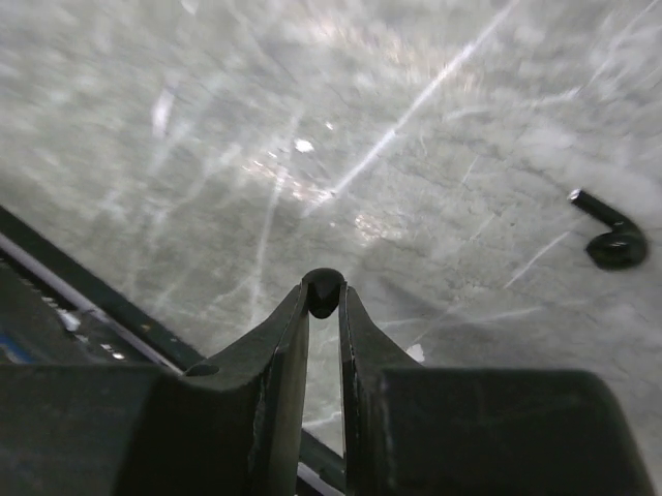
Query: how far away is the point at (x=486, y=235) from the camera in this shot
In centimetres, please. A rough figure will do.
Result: It's roughly 16 cm from the lens.
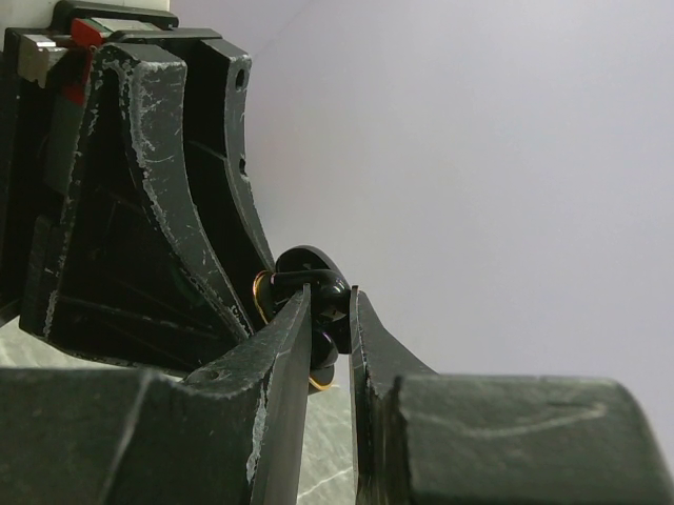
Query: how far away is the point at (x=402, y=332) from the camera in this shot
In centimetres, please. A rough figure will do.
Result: It's roughly 78 cm from the lens.
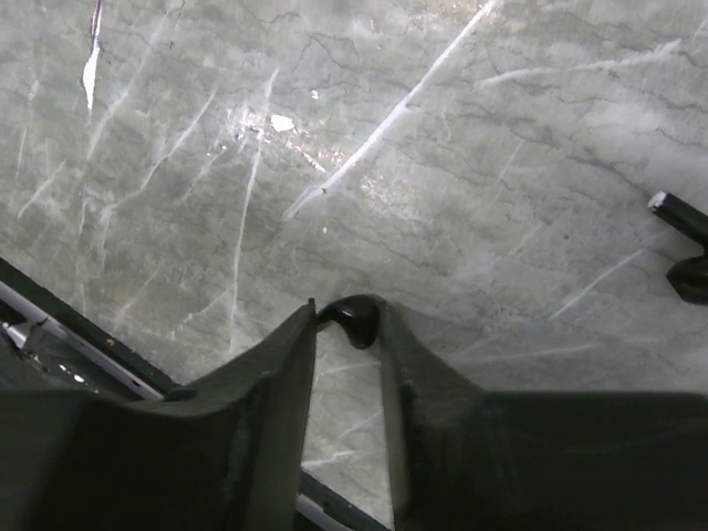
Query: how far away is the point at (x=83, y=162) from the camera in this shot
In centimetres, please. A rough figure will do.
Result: It's roughly 18 cm from the lens.
